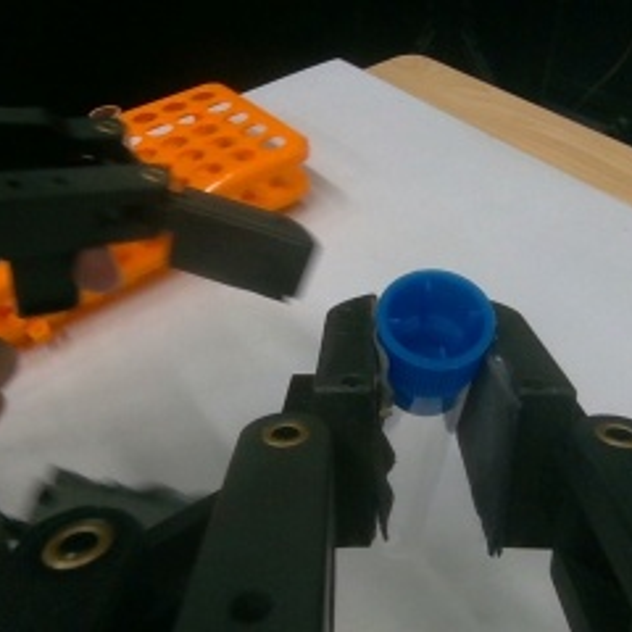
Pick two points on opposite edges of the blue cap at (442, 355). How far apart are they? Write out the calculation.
Actual span: about 2.2 cm
Opposite edges: (421, 269), (455, 404)
Apparent span = sqrt((455 - 421)^2 + (404 - 269)^2) = 139 px
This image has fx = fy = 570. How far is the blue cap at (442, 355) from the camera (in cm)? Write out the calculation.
Distance = focal length * actual span / apparent span = 570 * 2.2 / 139 = 9.0 cm
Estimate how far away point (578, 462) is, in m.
0.07
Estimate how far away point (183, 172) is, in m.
0.34
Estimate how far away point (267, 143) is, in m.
0.36
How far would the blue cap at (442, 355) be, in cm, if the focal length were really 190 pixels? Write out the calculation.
Distance = focal length * actual span / apparent span = 190 * 2.2 / 139 = 3.0 cm
